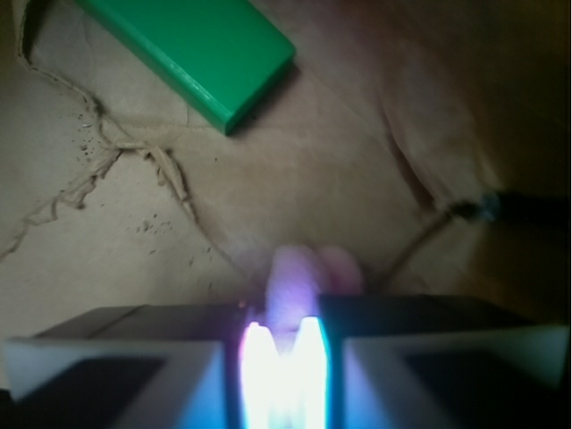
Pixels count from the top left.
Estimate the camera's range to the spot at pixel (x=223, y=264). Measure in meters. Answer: About 0.09 m.
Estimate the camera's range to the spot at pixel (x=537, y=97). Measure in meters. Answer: About 0.06 m.
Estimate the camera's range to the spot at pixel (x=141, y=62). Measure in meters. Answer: About 0.09 m.
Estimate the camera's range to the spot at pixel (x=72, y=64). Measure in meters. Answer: About 0.09 m.
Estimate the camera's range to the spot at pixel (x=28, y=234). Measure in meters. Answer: About 0.09 m.
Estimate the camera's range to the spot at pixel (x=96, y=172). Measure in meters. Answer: About 0.09 m.
